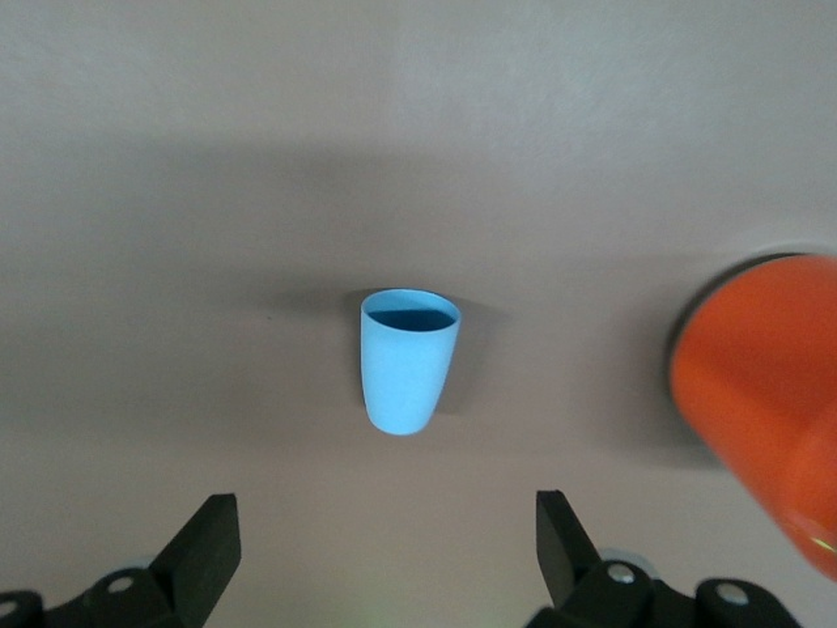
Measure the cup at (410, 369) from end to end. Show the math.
Real span ≈ 12.2 cm
Edge pixels: (410, 289), (410, 435)
Span in the image = 435 − 289 = 146 px
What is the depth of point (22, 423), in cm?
49.3
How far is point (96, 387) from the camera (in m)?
0.474
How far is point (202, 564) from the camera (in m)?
0.125
